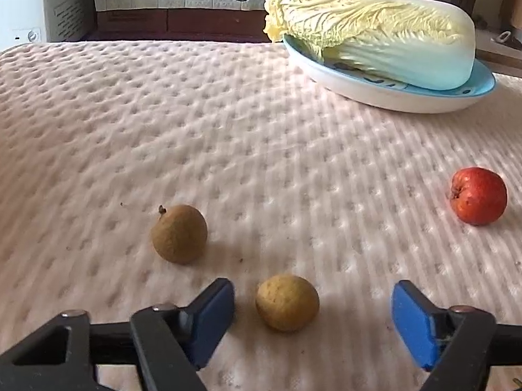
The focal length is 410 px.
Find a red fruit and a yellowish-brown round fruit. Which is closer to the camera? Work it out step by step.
Red fruit: pixel (479, 196), depth ≈ 21.6 cm
Yellowish-brown round fruit: pixel (286, 298), depth ≈ 15.3 cm
Depths: 15.3 < 21.6
Answer: yellowish-brown round fruit
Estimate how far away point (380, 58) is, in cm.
34.3
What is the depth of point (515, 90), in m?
0.439
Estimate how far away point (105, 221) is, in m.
0.191
